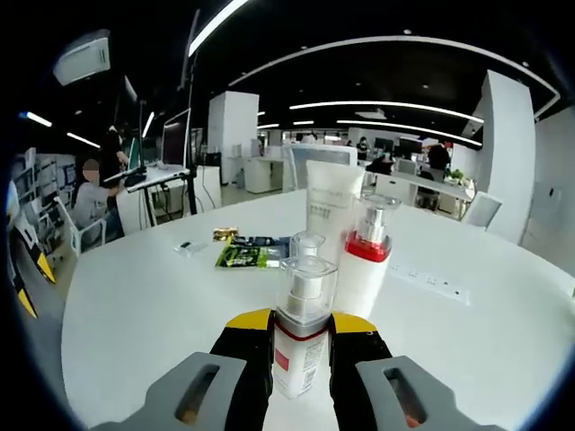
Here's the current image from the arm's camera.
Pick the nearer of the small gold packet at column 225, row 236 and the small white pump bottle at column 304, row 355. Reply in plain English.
In the depth comparison of the small gold packet at column 225, row 236 and the small white pump bottle at column 304, row 355, the closer one is the small white pump bottle.
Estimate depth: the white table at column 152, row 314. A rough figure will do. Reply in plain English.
The camera depth at the white table at column 152, row 314 is 19 cm.
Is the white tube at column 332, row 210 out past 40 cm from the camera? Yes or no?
No.
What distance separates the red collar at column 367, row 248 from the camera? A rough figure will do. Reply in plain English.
Looking through the camera, the red collar at column 367, row 248 is about 14 cm away.
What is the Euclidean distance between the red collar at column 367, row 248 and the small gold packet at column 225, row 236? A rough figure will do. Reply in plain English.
Taking depth into account, the red collar at column 367, row 248 and the small gold packet at column 225, row 236 are 36 cm apart.
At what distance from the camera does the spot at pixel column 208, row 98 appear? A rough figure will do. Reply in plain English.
From the lens, the spot at pixel column 208, row 98 is about 391 cm away.
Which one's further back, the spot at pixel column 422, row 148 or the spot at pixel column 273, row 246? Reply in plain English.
Looking at the spot at pixel column 422, row 148 and the spot at pixel column 273, row 246, the one further back is the spot at pixel column 422, row 148.
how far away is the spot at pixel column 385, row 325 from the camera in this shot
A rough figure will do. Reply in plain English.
The camera is separated from the spot at pixel column 385, row 325 by 21 cm.
